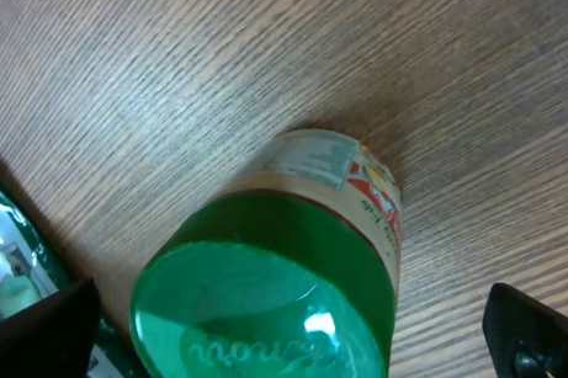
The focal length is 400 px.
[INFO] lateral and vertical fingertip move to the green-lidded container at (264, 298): 0.006 metres to the left and 0.007 metres up
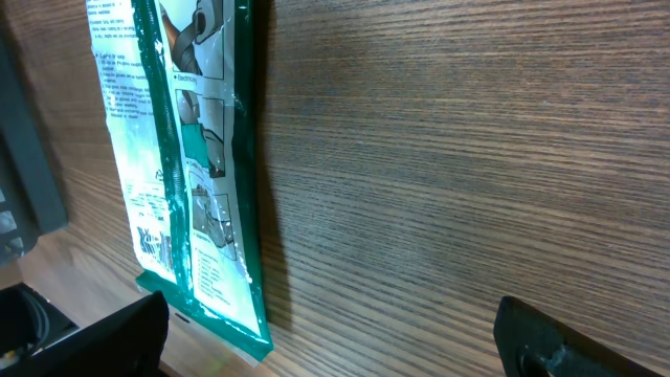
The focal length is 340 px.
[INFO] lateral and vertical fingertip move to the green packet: 0.079 metres to the left and 0.066 metres up
